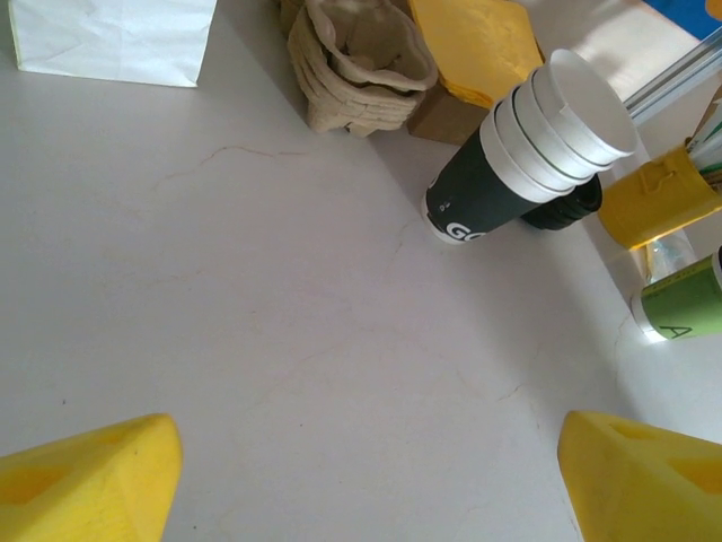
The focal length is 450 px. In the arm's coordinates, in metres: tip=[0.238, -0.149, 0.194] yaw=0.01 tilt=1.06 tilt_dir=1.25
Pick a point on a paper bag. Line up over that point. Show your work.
Paper bag: pixel (119, 40)
Going straight down, the gripper lands at: (194, 488)
Gap right in the picture ≈ -0.100 m
Gap up in the picture ≈ 0.247 m
Picture right, in the arm's axes = (cos(yaw), sin(yaw)) = (cos(0.01), sin(0.01)) = (1.000, 0.010)
Picture up, in the arm's axes = (-sin(yaw), cos(yaw)) = (-0.010, 1.000)
Move = gap right · picture right + gap up · picture up = -0.100 · (1.000, 0.010) + 0.247 · (-0.010, 1.000) = (-0.102, 0.246) m
New position = tip + move = (0.238, -0.149) + (-0.102, 0.246) = (0.136, 0.097) m
Distance to move = √((-0.102)² + 0.246²) = 0.266 m
Already lined up (within 0.02 m)? 0.266 ≥ 0.02, so no
